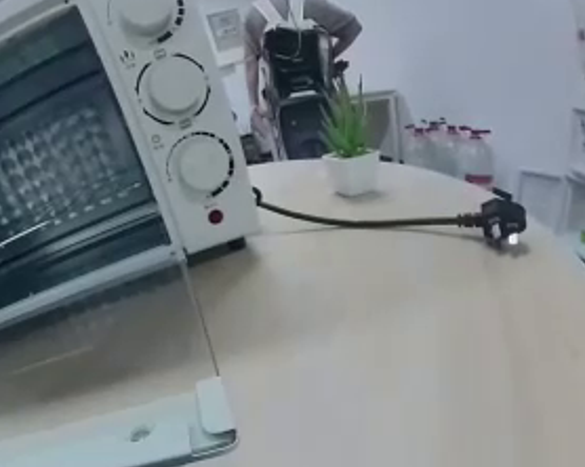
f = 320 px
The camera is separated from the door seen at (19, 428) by 123 mm.
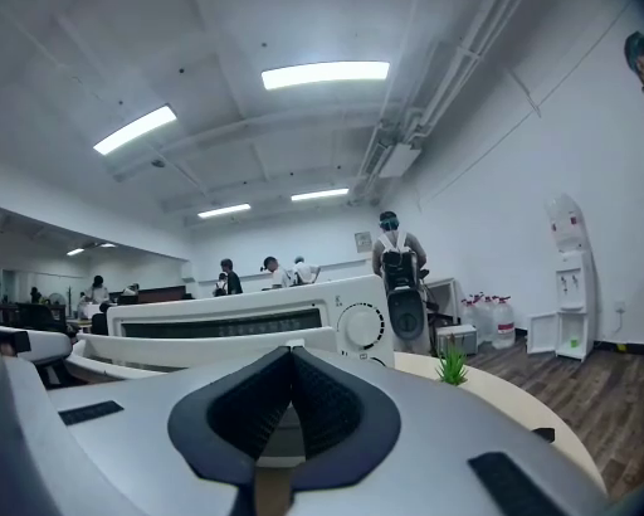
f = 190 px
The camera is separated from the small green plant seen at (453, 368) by 287 mm.
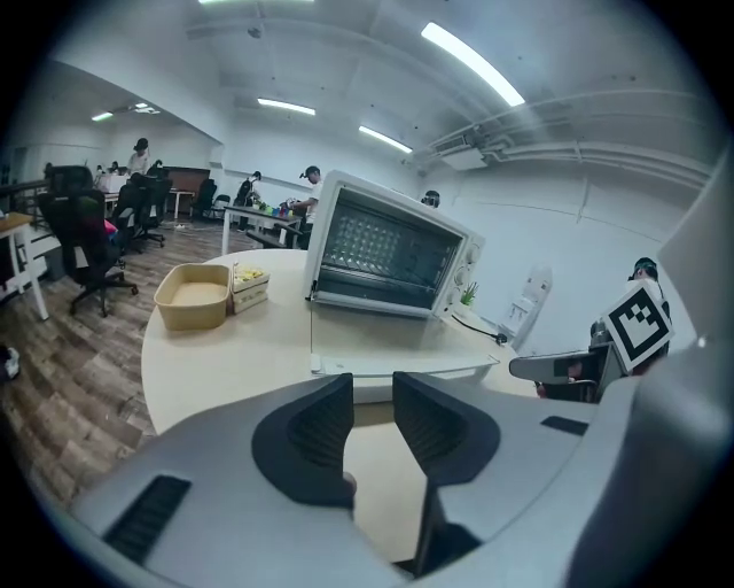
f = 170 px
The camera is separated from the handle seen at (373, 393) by 189 mm.
